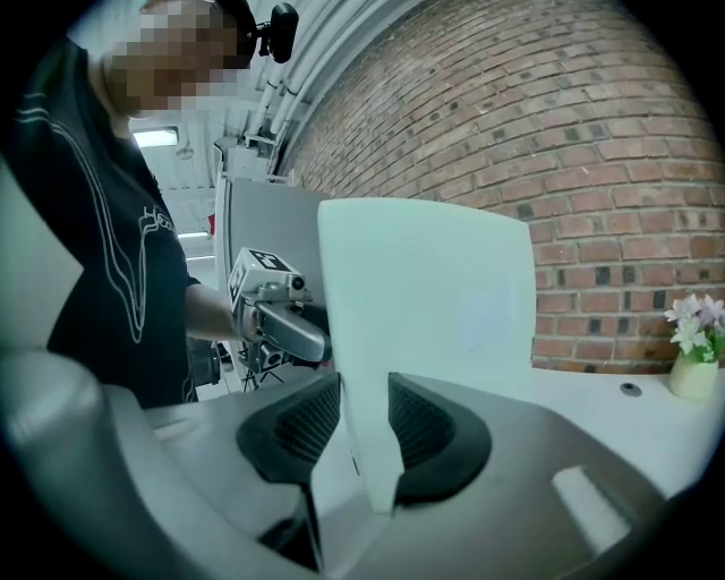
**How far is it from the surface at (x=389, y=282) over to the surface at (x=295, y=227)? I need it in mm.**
749 millimeters.

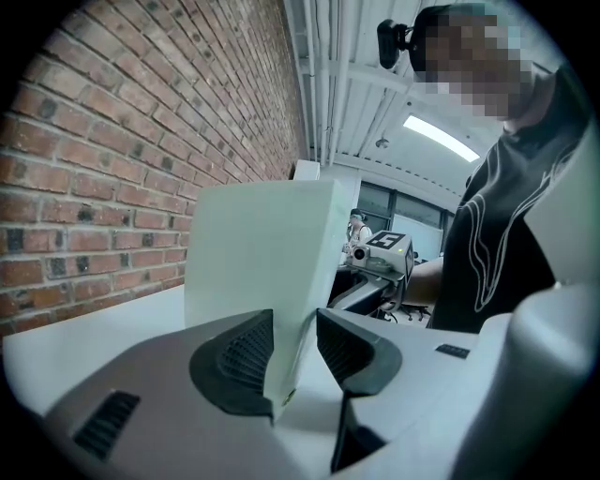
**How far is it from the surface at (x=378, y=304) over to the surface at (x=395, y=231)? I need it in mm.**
3311 millimeters.

